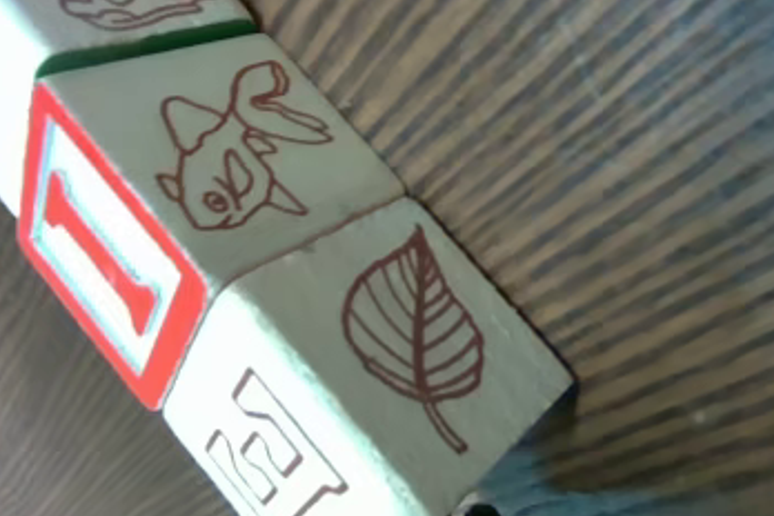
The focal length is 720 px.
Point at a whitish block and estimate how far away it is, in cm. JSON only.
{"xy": [368, 379], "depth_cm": 7.5}
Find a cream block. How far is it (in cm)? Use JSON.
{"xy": [201, 163], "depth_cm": 8.1}
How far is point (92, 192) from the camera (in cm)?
8.1
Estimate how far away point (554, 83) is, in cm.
7.5
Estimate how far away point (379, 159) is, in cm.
9.3
